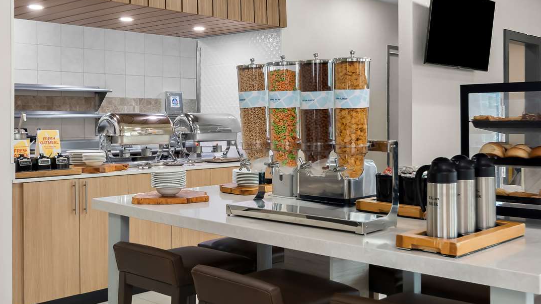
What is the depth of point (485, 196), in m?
2.000
